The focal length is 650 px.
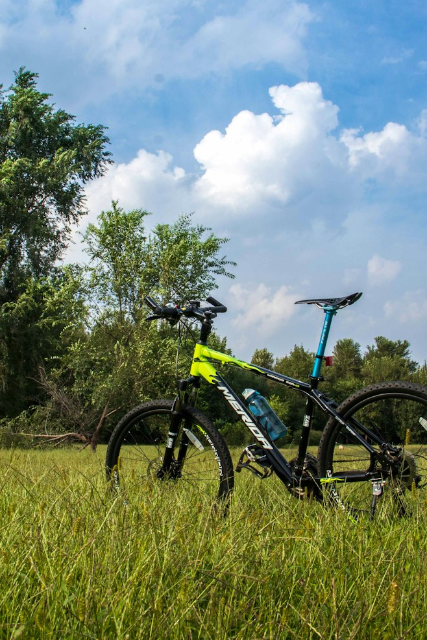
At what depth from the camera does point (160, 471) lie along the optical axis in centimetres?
485

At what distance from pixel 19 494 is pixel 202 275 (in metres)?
22.1

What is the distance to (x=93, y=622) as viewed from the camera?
1932mm

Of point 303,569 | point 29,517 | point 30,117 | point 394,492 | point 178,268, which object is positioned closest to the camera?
point 303,569

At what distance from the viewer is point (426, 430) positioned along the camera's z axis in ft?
13.9

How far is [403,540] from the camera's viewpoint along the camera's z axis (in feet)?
9.96

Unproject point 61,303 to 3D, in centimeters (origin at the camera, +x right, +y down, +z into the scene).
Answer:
(-549, -59, 2305)

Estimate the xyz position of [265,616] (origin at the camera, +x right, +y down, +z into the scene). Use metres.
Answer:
(0.17, 1.00, 2.19)

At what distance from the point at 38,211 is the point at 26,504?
27035 mm

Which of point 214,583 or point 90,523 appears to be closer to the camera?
point 214,583

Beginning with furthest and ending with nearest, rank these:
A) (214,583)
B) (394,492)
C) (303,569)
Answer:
(394,492) > (303,569) > (214,583)

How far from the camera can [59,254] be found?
29724 mm

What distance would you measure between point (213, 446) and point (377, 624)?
2483mm

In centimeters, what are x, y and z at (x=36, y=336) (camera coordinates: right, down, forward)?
(-718, 68, 2567)

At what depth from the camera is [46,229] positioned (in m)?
28.8

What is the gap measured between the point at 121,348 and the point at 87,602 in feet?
63.1

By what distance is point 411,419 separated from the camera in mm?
4305

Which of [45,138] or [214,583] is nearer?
[214,583]

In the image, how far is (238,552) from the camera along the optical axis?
2639mm

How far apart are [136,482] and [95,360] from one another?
1767 cm

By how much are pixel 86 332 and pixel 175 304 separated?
17.8m

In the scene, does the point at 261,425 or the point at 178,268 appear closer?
the point at 261,425

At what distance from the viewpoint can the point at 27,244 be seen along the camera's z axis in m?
28.6
